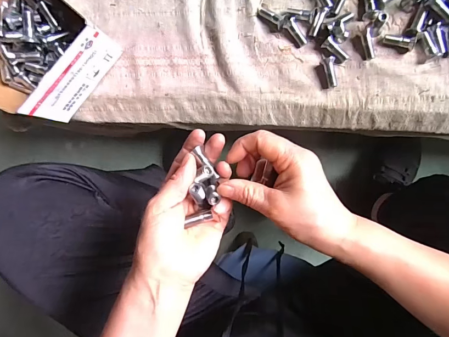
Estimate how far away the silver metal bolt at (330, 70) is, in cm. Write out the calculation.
Edge pixels: (327, 57), (330, 88)
Real size ≈ 3.9 cm
Size in pixels = sqrt((330 - 327)^2 + (88 - 57)^2) = 31 px
Focal length ≈ 310 px
Distance from the camera = focal length * real size / size in pixels = 310 * 3.9 / 31 = 39.0 cm
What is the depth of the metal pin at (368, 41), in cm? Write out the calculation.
Edge pixels: (365, 27), (370, 60)
Real size ≈ 4.0 cm
Size in pixels = sqrt((370 - 365)^2 + (60 - 27)^2) = 33 px
Distance from the camera = focal length * real size / size in pixels = 310 * 4.0 / 33 = 37.6 cm
